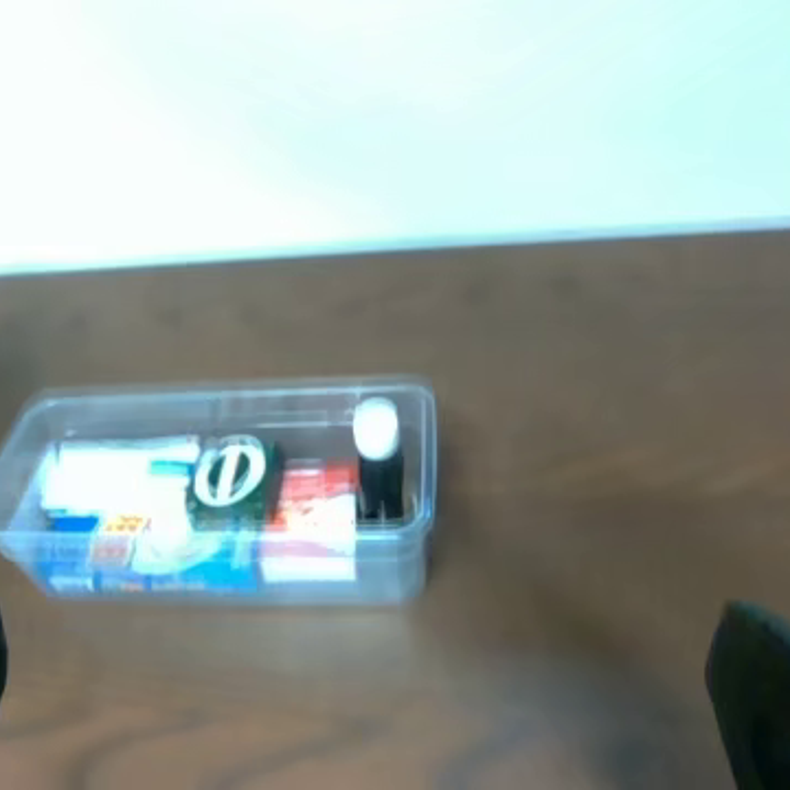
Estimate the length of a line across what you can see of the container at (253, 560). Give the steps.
True size ≈ 15.7 cm
Opposite edges: (201, 387), (201, 600)
Size in pixels = 600 − 387 = 213 px
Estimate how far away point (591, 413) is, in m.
0.603
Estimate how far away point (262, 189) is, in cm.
76.3
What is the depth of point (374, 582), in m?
0.482
